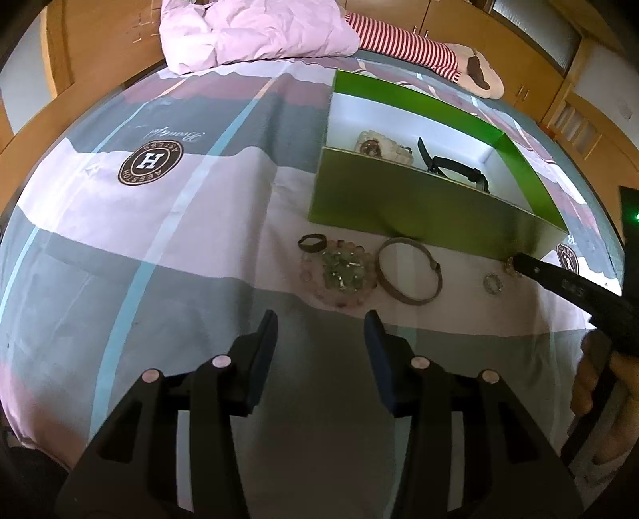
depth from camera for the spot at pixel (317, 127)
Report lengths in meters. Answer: Approximately 0.279 meters.
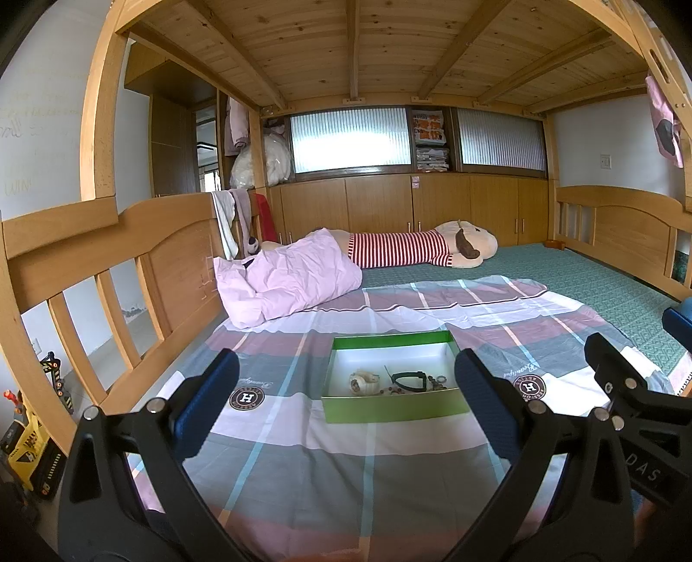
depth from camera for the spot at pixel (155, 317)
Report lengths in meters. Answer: Approximately 0.547 meters.
